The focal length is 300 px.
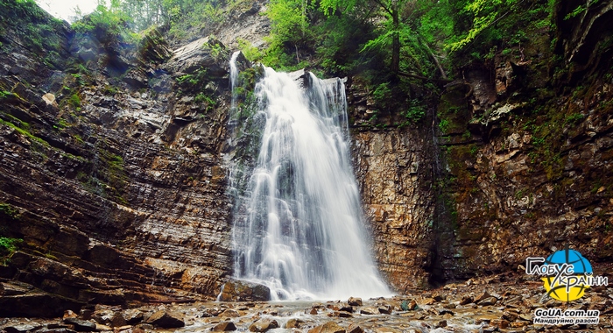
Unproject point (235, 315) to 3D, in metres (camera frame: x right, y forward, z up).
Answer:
(-1.37, 5.85, -2.85)

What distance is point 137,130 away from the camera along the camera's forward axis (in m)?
12.1

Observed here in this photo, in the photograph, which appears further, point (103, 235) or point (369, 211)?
point (369, 211)

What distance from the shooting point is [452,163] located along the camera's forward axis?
41.3 feet

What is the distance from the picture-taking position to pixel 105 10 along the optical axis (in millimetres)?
13867

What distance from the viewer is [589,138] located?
338 inches

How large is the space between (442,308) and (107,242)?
839cm

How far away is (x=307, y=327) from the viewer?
477cm

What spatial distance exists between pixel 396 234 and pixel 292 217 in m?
4.14

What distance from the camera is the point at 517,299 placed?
18.9 feet

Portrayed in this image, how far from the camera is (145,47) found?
50.1 feet

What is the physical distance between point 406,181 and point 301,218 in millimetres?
4675

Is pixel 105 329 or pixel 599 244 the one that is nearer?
pixel 105 329

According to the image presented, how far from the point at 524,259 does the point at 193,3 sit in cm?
3193

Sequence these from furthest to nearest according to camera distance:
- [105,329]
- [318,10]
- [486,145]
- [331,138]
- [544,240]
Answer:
[318,10]
[331,138]
[486,145]
[544,240]
[105,329]

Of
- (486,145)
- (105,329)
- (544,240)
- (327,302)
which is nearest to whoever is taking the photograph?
(105,329)

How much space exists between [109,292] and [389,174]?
1034 centimetres

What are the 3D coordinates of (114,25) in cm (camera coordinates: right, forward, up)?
(-898, 1422, 657)

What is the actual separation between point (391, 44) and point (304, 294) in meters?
12.1

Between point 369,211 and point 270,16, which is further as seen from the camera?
point 270,16

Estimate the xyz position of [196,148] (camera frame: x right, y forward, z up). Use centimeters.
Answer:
(-450, 1247, 74)

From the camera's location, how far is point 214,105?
13.8 metres

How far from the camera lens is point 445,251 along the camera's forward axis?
11422 mm
